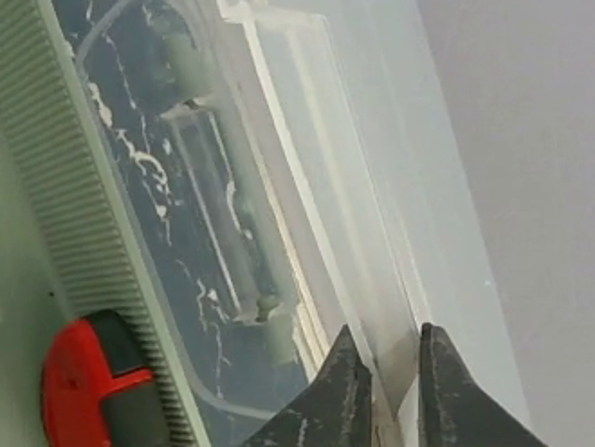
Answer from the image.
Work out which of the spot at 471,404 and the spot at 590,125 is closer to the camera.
spot at 471,404
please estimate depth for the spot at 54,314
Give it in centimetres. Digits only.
36.1
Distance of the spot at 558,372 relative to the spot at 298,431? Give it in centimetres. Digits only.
46.3
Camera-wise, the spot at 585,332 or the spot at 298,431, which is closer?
spot at 298,431
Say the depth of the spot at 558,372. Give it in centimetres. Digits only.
50.2
